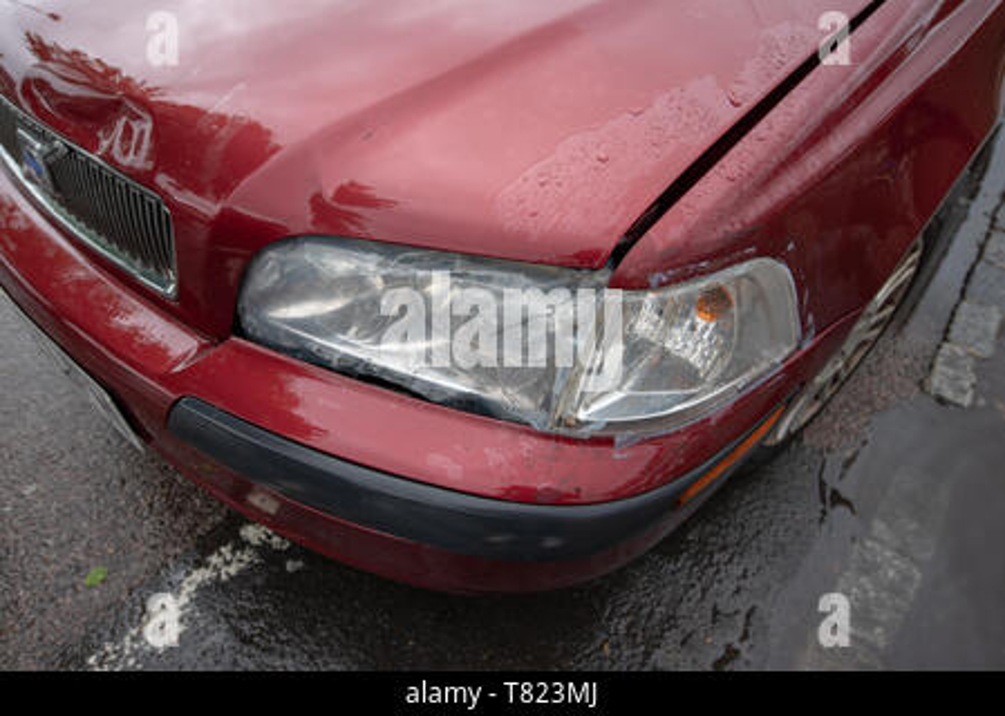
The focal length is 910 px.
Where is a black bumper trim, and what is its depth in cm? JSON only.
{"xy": [419, 497], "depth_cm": 92.1}
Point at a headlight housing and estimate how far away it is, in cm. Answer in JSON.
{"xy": [524, 332], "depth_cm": 93.6}
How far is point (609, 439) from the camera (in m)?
0.952
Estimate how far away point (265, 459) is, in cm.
96.9
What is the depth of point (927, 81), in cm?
117.6
